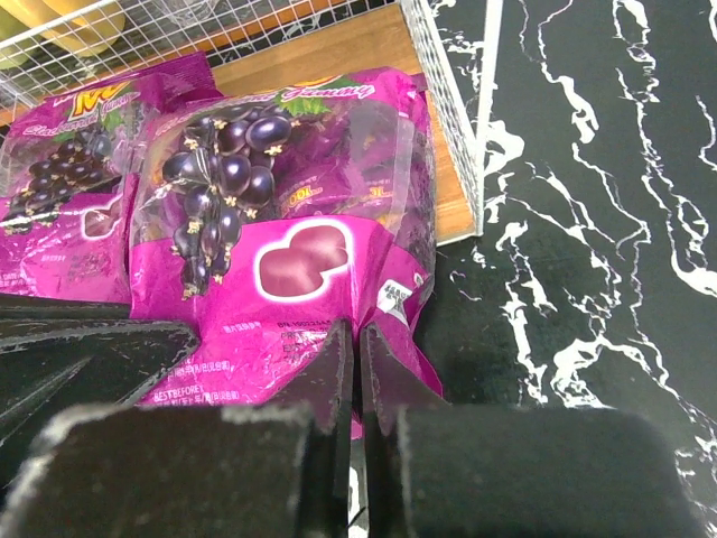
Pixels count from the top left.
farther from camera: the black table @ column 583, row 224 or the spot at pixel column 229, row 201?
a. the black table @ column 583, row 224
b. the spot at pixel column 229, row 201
a. the black table @ column 583, row 224
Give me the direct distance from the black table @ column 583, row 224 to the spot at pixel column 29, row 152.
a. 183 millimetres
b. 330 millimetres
b. 330 millimetres
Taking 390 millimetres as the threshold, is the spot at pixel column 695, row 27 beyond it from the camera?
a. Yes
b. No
b. No
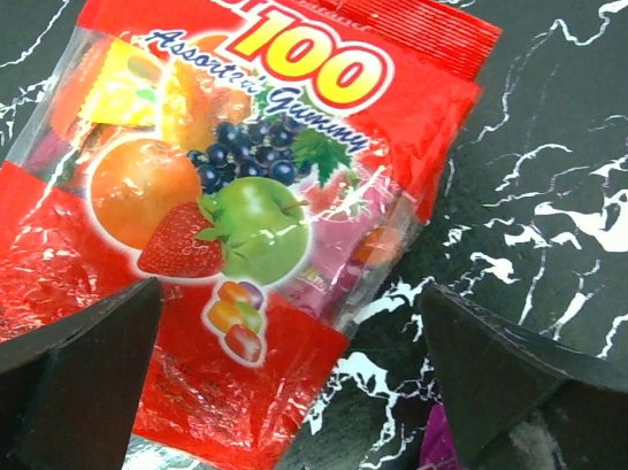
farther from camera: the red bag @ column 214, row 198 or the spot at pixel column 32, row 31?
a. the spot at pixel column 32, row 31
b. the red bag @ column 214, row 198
a. the spot at pixel column 32, row 31
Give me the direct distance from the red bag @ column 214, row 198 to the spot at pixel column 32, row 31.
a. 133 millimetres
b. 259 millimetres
a. 133 millimetres
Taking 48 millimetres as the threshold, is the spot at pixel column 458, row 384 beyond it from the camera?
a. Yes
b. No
a. Yes
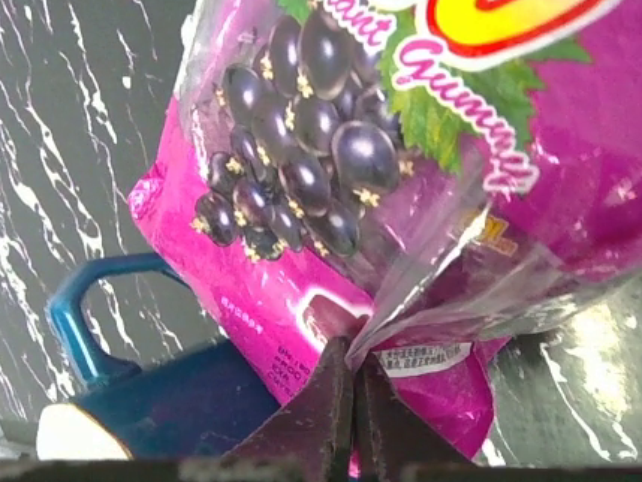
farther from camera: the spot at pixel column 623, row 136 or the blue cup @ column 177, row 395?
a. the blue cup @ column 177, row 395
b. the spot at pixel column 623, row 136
a. the blue cup @ column 177, row 395
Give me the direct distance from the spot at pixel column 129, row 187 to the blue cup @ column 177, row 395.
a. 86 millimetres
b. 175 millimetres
b. 175 millimetres
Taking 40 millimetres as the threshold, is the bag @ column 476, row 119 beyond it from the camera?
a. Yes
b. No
a. Yes
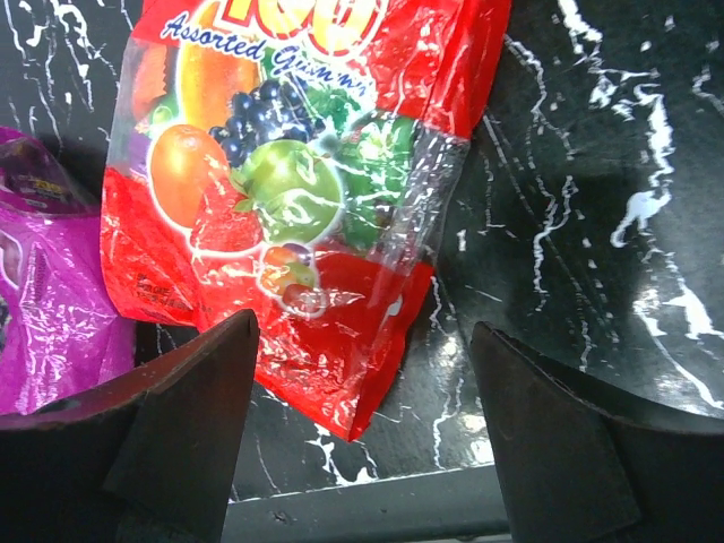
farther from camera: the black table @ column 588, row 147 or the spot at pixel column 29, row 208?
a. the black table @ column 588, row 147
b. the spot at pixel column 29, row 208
b. the spot at pixel column 29, row 208
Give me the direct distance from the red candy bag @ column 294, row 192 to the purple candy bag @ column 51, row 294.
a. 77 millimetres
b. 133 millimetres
b. 133 millimetres
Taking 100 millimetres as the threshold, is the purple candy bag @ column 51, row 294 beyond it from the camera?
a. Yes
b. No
a. Yes
